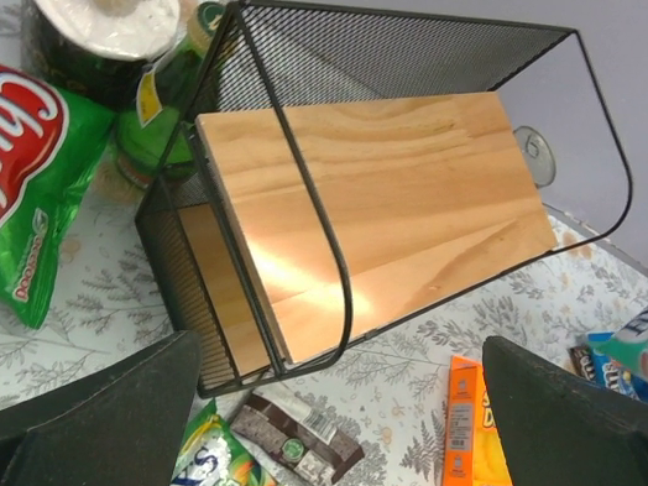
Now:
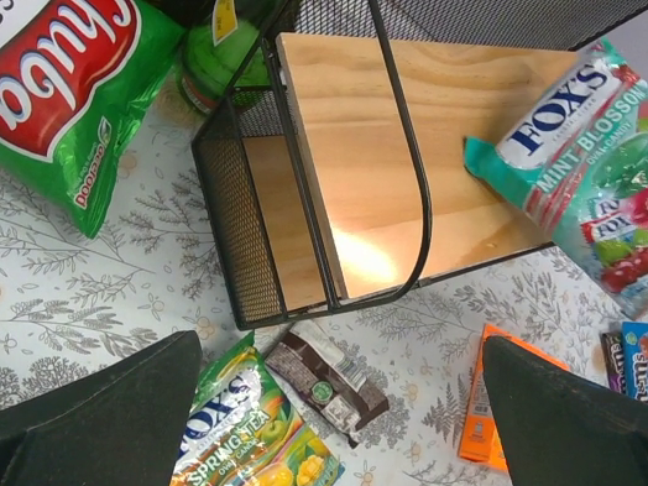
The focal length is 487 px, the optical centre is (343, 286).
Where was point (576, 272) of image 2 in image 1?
[536, 292]
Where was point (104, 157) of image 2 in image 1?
[43, 247]
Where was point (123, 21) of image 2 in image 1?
[49, 115]
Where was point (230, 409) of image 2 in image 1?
[198, 483]
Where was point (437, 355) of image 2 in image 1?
[407, 394]
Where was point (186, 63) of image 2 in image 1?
[120, 144]
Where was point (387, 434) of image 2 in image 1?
[366, 482]
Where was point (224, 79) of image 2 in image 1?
[156, 158]
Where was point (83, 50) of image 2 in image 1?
[10, 148]
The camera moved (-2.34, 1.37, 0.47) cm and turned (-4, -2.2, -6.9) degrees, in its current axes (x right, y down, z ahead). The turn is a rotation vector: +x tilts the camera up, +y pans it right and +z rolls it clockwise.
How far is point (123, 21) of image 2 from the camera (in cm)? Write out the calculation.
Same point in image 1: (49, 115)
Lens distortion: small
Corrected for the turn = (49, 115) rotated by (4, 2.2, 6.9) degrees = (90, 46)
Disparity in x = 90 - 123 = -33 px
Pixels from centre = 90 - 343 = -253 px
Depth = (focal length * move right - pixels from centre * move ahead) / disparity = (487 * (-2.34) - (-253) * 0.47) / (-33) = (-1139.58 - (-118.91)) / (-33) = -1020.67 / (-33) = 30.9 cm
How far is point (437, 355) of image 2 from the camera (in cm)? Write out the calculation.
Same point in image 1: (407, 394)
Lens distortion: small
Corrected for the turn = (407, 394) rotated by (4, 2.2, 6.9) degrees = (414, 367)
Disparity in x = 414 - 437 = -23 px
Pixels from centre = 414 - 343 = 71 px
Depth = (focal length * move right - pixels from centre * move ahead) / disparity = (487 * (-2.34) - 71 * 0.47) / (-23) = (-1139.58 - 33.37) / (-23) = -1172.95 / (-23) = 51.0 cm
